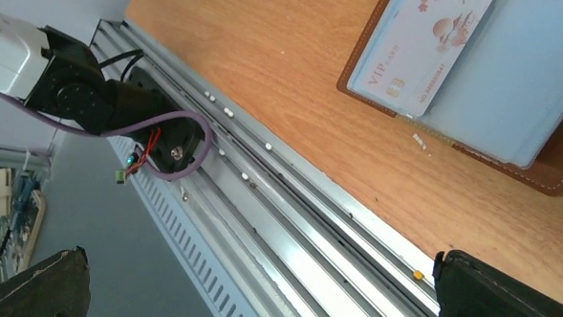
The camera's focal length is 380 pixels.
tool tip to the card holder at pixel (544, 173), distance please
In metres, please. 0.172 m
To center the gripper's aim on the white credit card at pixel (440, 12), which vertical direction in the camera picture? up
hmm, the white credit card at pixel (440, 12)... left of my hand or right? right
How far is the white credit card at pixel (440, 12) from me, looking through this camera? In metres, please. 0.239 m
